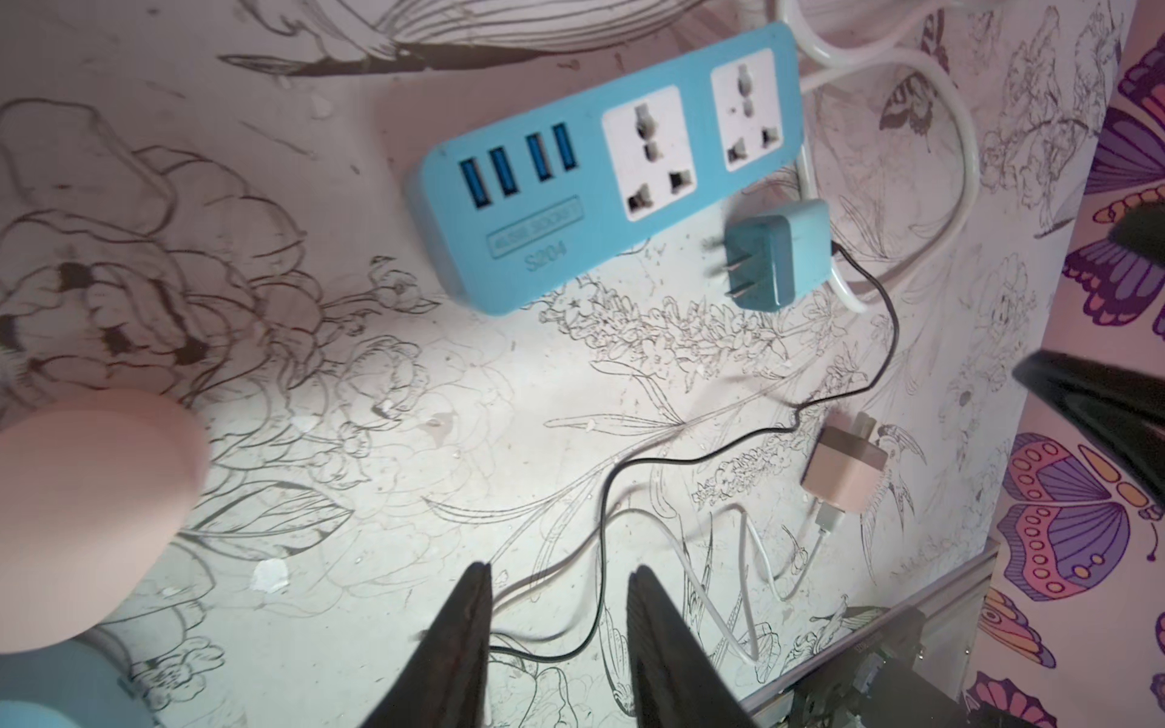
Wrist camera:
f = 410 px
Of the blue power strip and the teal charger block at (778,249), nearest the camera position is the blue power strip.
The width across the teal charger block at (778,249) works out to 5.2 centimeters.
